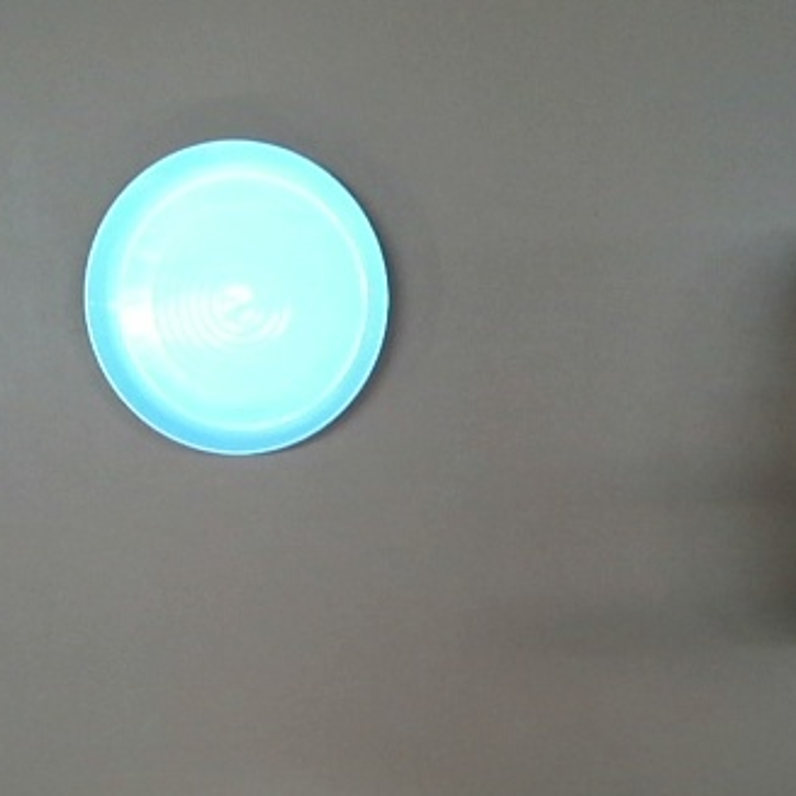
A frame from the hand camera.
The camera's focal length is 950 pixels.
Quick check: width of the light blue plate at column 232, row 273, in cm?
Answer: roughly 18.4 cm
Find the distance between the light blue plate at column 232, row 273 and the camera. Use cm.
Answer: Depth: 57.7 cm.
